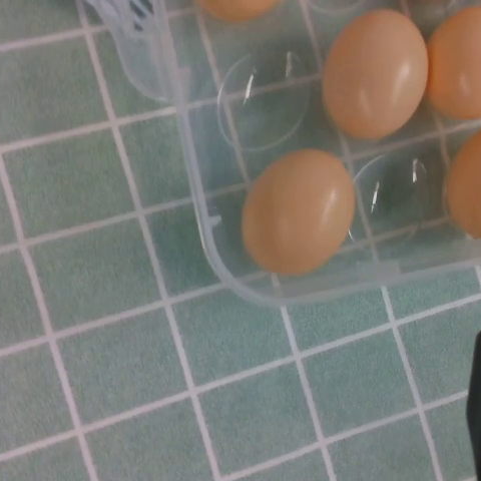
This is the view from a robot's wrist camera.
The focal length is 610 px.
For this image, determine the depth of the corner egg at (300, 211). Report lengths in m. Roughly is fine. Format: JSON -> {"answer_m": 0.24}
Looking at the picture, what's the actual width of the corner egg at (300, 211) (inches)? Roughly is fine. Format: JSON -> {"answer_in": 2}
